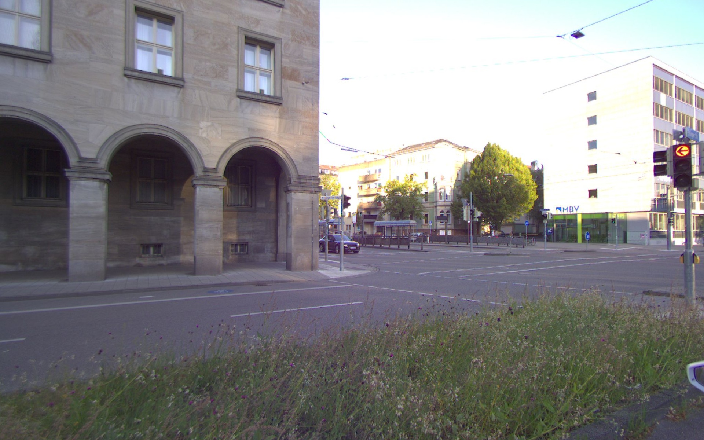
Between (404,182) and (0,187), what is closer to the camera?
(0,187)

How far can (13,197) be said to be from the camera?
514 inches

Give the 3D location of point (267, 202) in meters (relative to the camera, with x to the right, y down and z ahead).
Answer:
(-4.28, -0.94, 17.78)

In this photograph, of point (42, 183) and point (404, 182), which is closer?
point (42, 183)

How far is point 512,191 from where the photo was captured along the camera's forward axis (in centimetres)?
5527

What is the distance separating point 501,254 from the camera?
22.4 metres

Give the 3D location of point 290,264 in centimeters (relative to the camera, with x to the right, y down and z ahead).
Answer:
(-260, 163, 1472)

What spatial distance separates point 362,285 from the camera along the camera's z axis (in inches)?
434

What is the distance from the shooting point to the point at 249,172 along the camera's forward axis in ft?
57.5

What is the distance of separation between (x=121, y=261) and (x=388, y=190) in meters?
51.4

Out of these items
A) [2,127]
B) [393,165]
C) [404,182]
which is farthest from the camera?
[393,165]

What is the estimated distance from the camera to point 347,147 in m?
32.2

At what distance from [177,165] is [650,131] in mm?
55701

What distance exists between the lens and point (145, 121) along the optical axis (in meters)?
12.2

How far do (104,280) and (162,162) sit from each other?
20.7 ft

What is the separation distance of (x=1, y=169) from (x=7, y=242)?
2517 millimetres

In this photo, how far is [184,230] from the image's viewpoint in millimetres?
15848

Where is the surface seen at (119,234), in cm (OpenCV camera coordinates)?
(-956, 46, 1467)

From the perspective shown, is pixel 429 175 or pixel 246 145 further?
pixel 429 175

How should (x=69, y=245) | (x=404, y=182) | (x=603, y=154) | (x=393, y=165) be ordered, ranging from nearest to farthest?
1. (x=69, y=245)
2. (x=603, y=154)
3. (x=404, y=182)
4. (x=393, y=165)

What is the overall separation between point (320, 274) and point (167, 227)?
7193mm

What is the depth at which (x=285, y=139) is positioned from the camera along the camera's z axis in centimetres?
1470

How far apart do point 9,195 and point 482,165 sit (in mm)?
54729
